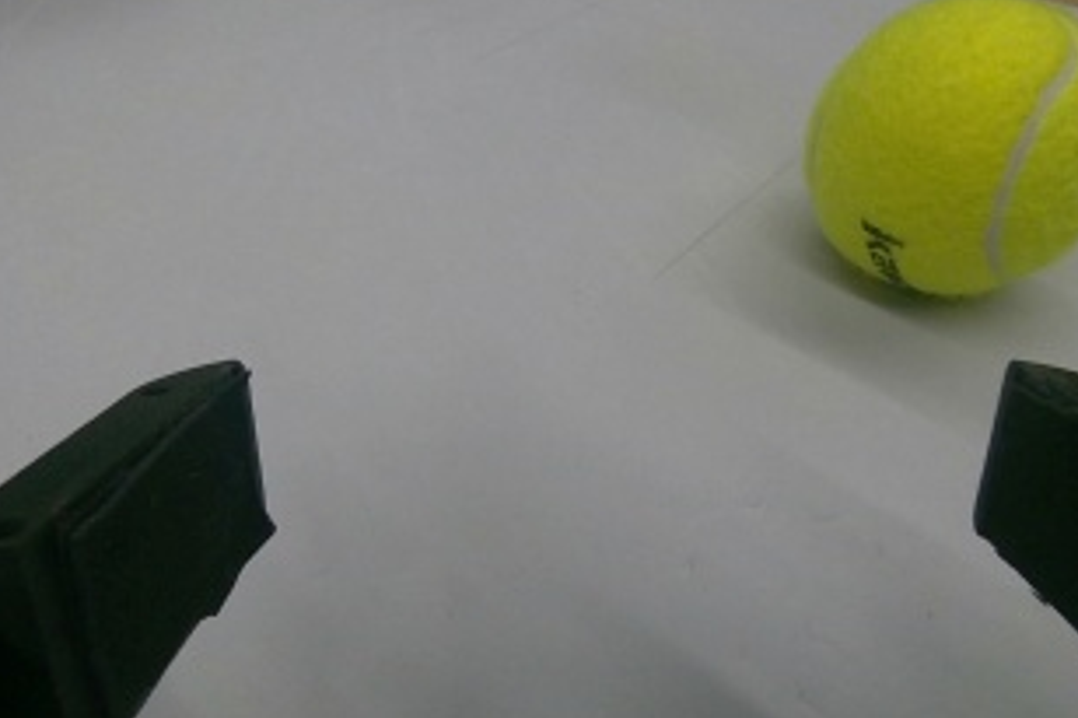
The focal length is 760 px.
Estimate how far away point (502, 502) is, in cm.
14.3
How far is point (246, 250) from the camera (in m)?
0.19
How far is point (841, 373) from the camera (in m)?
0.17
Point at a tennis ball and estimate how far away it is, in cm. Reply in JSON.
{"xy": [971, 124], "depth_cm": 14.6}
